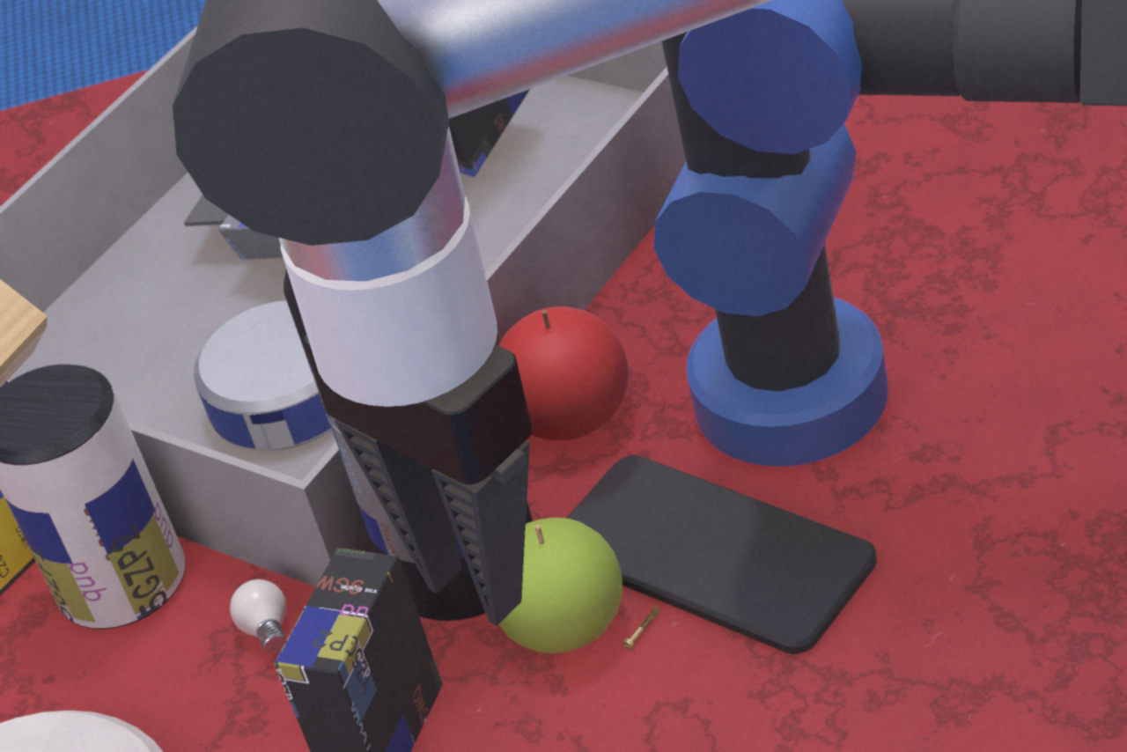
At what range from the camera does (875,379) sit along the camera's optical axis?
1.156 metres

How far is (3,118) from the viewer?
152.6 cm

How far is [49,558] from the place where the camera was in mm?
1139

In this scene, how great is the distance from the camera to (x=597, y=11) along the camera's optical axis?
0.730 metres

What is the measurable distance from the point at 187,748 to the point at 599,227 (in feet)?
1.167

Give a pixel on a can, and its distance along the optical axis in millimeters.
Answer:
[85,497], 1111 millimeters

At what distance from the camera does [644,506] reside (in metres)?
1.152

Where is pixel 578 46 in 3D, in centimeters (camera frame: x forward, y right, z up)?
(74.2, 0.5, 10.2)

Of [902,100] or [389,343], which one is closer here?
[389,343]

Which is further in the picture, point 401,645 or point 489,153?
point 489,153

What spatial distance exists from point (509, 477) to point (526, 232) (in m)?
0.355

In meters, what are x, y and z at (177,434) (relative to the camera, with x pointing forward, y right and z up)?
(1.264, -0.203, -0.031)

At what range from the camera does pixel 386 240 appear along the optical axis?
31.55 inches

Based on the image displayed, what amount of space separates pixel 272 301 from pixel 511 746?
14.16 inches

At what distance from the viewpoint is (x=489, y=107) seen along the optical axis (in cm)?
134.3

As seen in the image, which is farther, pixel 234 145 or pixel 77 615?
pixel 77 615

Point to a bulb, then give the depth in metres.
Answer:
[261,613], 1.131 metres

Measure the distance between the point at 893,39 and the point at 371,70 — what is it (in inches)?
11.66

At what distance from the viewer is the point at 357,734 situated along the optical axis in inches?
40.53
